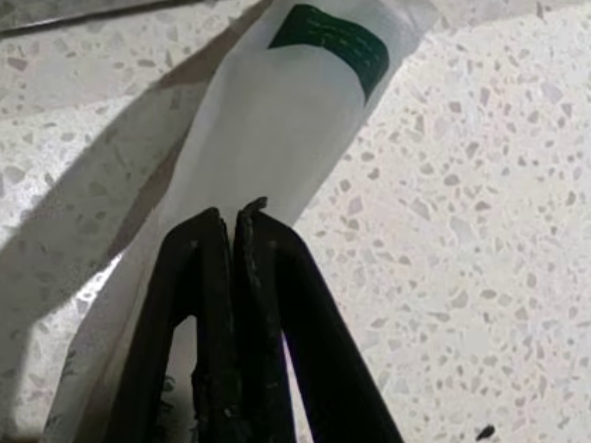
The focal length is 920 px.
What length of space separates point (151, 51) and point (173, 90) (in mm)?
12

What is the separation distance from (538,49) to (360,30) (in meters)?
0.083

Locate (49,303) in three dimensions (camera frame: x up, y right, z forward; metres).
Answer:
(-0.021, -0.062, 0.226)

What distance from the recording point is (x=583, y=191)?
11.41 inches

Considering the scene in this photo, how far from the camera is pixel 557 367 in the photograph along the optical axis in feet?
0.930

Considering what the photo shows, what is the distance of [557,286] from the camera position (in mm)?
285

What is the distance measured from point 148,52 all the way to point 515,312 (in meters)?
0.130

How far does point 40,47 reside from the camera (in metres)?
0.230

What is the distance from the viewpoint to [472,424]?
0.271 m

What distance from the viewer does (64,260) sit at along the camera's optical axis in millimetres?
229

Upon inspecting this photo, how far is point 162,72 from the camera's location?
0.242m

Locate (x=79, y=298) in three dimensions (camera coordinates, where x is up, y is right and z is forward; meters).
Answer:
(-0.020, -0.055, 0.229)

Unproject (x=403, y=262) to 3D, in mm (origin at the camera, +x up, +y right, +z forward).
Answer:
(-12, 29, 265)

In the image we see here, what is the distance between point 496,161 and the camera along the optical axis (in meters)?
0.279

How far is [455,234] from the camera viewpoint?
0.894 feet

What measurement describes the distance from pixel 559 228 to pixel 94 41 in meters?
0.146
